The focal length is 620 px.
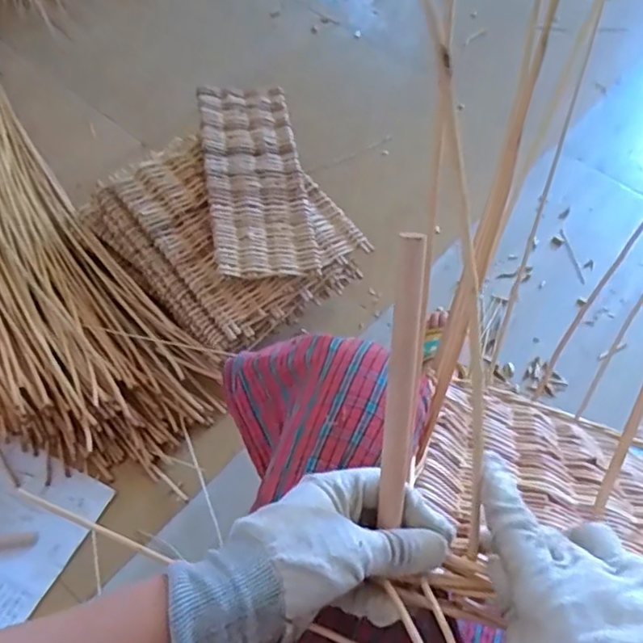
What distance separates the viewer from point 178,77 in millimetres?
1299

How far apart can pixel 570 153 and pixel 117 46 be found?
3.221 feet

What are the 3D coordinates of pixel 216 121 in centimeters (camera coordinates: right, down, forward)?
(-17.0, -32.3, 99.4)

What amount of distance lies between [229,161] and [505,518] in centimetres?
76.2

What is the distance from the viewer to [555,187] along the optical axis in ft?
3.899

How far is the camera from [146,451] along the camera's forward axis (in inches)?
34.45

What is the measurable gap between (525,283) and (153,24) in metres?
0.985

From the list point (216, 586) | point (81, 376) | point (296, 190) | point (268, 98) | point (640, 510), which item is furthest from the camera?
point (268, 98)

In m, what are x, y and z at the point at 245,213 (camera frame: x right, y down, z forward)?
(-0.112, -0.160, 0.915)

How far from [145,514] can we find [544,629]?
658 millimetres

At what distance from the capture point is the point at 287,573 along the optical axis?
31.5cm

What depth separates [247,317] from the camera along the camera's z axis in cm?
86.3

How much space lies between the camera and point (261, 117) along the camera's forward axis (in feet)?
3.327

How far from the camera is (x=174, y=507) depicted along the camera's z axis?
2.767 ft

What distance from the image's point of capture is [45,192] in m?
1.073

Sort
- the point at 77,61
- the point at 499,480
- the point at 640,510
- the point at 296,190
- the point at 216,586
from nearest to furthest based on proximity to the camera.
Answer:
1. the point at 216,586
2. the point at 499,480
3. the point at 640,510
4. the point at 296,190
5. the point at 77,61

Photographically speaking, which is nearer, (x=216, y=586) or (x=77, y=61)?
(x=216, y=586)

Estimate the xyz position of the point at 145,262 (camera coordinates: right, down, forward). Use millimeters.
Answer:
(-260, -88, 913)

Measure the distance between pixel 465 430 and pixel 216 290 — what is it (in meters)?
0.415

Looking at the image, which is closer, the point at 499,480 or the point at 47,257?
the point at 499,480

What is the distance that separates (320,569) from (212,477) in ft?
1.912

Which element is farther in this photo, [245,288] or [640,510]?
[245,288]

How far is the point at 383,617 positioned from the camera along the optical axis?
350mm
